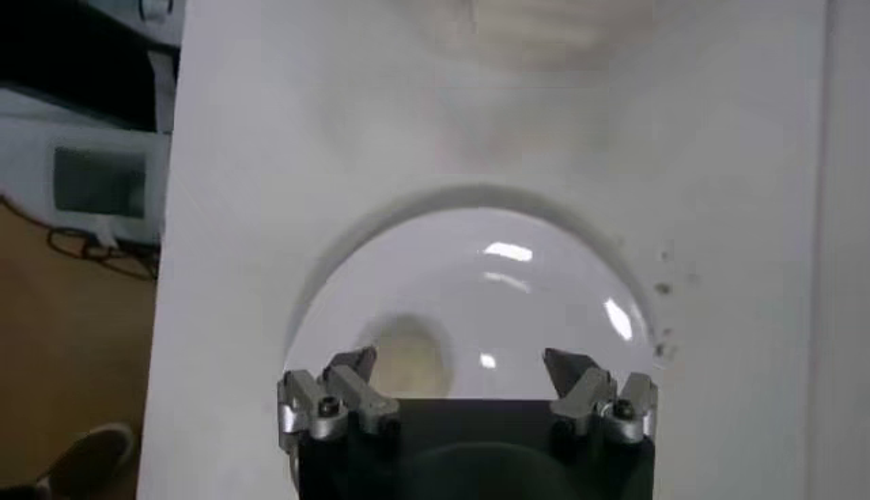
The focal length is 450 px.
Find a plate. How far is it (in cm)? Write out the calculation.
Location: (543, 294)
Opposite edges: (311, 300), (636, 304)
Size in pixels = √((636 - 311)² + (304 - 300)²) = 325 px
Real size ≈ 26.9 cm
Distance from the camera = focal length × real size / size in pixels = 450 × 26.9 / 325 = 37.2 cm
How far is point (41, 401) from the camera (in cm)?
104.0
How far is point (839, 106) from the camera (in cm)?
42.4
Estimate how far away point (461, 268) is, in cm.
38.0
